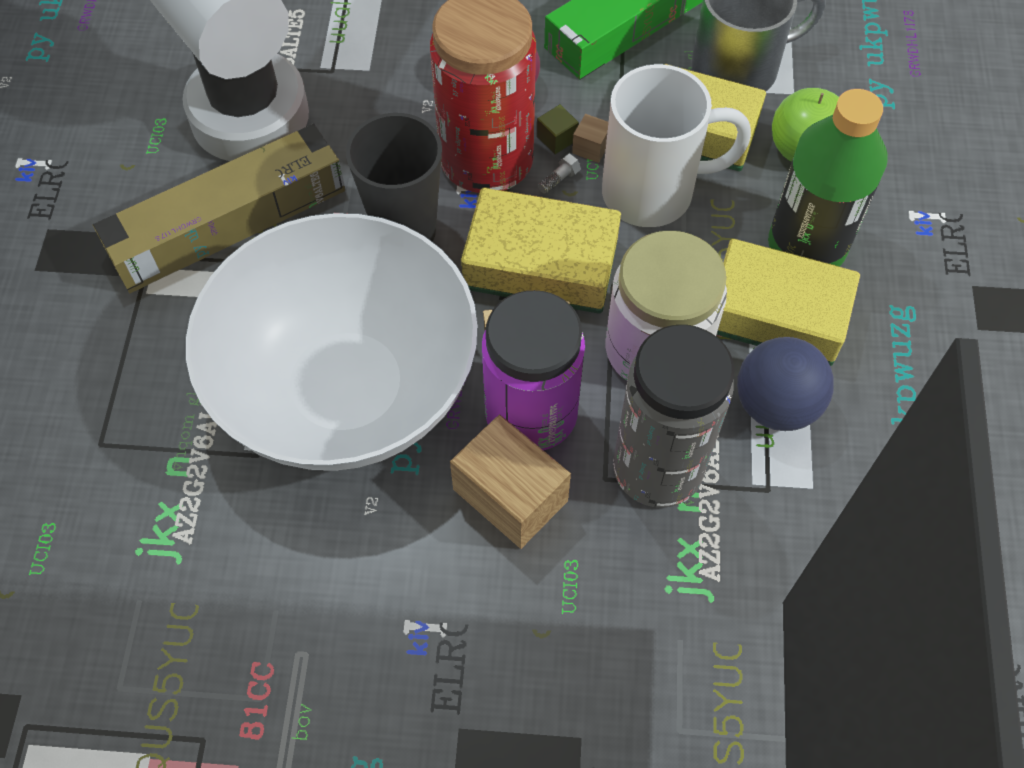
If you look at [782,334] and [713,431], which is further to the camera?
[782,334]

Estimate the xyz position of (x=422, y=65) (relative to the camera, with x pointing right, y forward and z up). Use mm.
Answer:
(-76, 1004, 271)

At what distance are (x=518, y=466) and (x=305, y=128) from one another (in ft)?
1.10

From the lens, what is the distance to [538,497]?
764 millimetres

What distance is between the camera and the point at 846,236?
0.86 meters

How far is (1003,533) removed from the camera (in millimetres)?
805

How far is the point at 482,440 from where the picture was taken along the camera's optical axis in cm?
78.3

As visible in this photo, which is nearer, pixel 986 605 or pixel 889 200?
pixel 986 605

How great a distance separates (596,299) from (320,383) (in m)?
0.21

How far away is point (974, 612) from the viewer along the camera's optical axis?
0.39m

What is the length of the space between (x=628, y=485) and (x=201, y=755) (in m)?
0.32

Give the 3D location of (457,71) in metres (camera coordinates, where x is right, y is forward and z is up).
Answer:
(-0.038, 0.825, 0.218)

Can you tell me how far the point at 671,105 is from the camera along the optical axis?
0.90 metres

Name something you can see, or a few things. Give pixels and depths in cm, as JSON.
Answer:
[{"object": "cube", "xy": [590, 138], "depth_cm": 93.6}]

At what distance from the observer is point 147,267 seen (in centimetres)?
88.3

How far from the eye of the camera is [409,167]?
89.3 centimetres

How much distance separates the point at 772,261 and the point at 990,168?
22.9 centimetres

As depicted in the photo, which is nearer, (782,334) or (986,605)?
(986,605)
